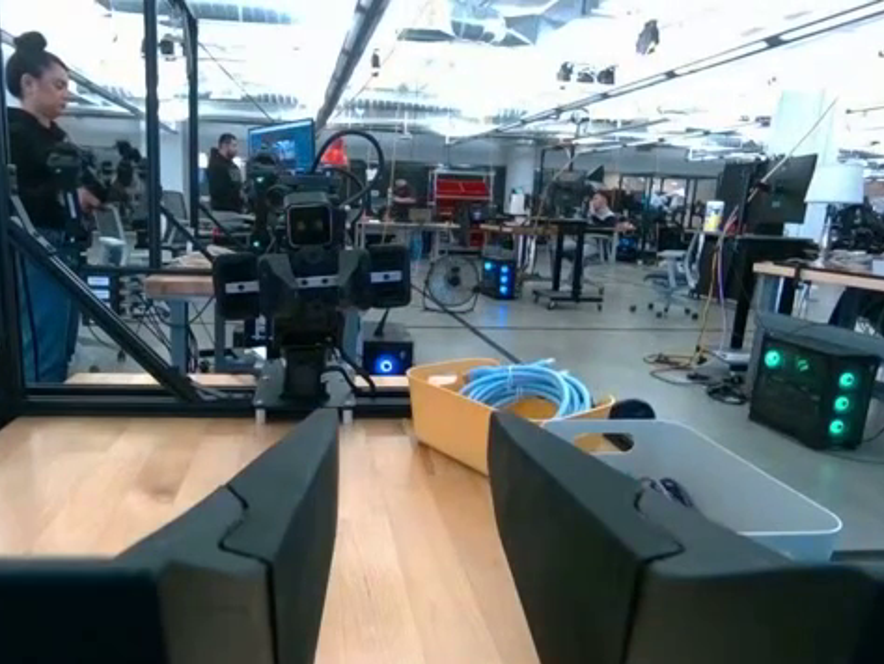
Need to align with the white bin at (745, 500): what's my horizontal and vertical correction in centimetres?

27.3 cm to the right; 21.8 cm down

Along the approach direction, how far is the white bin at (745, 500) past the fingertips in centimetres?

27.9 cm

